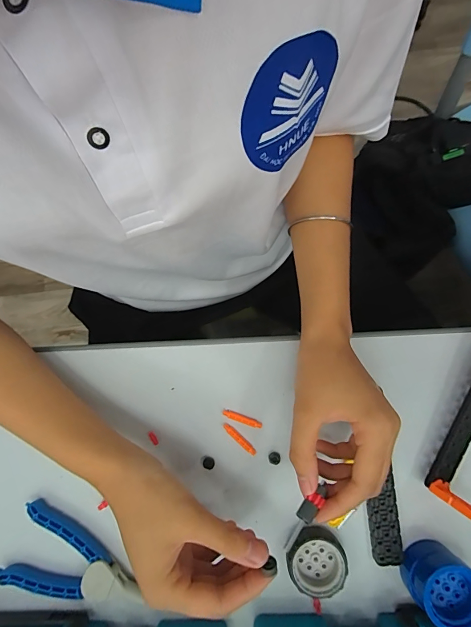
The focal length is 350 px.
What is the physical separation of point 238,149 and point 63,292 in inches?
37.99

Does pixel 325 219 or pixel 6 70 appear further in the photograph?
pixel 325 219

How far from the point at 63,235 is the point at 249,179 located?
0.120 meters

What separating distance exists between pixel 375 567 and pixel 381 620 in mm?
38

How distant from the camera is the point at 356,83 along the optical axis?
0.853 ft

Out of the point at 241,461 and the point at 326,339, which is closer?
the point at 326,339

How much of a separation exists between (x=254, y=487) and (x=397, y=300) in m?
0.414

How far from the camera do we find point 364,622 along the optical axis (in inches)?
11.90

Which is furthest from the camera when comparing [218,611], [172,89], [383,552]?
[383,552]

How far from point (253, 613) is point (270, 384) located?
0.198 metres

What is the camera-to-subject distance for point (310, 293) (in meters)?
0.311

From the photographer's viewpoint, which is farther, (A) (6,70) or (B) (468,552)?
(B) (468,552)

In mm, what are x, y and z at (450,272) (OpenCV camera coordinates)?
(543, -103, 889)

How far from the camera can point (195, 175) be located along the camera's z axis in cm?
20.5

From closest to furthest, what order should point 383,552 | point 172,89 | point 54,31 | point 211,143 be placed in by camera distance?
1. point 54,31
2. point 172,89
3. point 211,143
4. point 383,552

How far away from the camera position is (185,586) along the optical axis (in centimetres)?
23.6

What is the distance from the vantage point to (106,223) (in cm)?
21.9

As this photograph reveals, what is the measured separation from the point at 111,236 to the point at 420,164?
1.892ft

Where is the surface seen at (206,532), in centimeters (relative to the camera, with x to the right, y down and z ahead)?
(-2.0, 15.1, 24.4)

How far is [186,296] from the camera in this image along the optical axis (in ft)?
1.392

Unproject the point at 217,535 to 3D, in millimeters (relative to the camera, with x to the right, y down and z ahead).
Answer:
(-13, 154, 245)

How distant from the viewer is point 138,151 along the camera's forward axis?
7.52 inches

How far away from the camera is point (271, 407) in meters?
0.329
